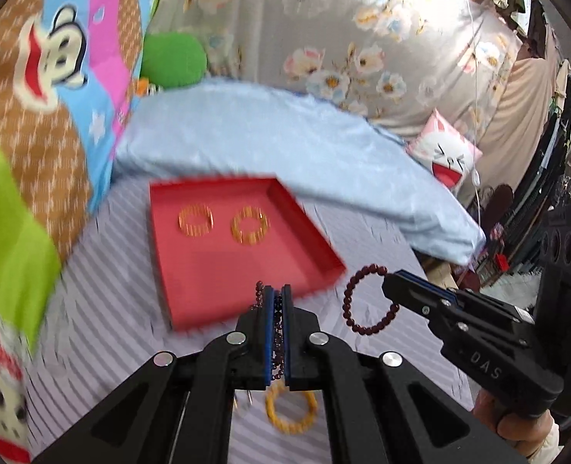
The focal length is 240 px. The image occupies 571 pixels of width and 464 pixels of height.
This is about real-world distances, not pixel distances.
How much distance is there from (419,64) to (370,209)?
100.0 centimetres

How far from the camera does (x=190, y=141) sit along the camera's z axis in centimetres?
47.3

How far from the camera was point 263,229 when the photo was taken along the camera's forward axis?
401 millimetres

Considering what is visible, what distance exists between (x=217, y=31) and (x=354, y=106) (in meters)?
0.804

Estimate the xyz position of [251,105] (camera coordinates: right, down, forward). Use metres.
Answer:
(-0.124, -0.473, 0.791)

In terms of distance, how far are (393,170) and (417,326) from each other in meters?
0.614

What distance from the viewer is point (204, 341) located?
0.794ft

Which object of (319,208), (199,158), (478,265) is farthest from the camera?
(478,265)

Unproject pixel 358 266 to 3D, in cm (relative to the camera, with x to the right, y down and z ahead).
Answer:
(13.3, 6.3, 41.3)

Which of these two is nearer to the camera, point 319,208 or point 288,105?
point 319,208

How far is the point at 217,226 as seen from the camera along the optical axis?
37.7cm

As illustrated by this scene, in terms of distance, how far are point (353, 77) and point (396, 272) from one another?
3.884 feet

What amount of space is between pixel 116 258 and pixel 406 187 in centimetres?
79.8

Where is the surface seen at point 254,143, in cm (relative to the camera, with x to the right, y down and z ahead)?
(-7.6, -22.1, 55.9)

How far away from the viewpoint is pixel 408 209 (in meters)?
0.603

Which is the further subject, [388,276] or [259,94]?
[259,94]

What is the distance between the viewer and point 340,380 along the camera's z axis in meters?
0.059

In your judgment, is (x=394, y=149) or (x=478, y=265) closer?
(x=394, y=149)

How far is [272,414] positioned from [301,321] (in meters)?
0.200

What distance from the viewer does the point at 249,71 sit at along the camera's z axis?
0.941 metres

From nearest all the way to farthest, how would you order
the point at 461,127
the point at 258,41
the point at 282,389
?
1. the point at 282,389
2. the point at 258,41
3. the point at 461,127

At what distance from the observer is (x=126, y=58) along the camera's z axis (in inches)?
14.02

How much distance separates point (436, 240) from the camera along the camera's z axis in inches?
25.44
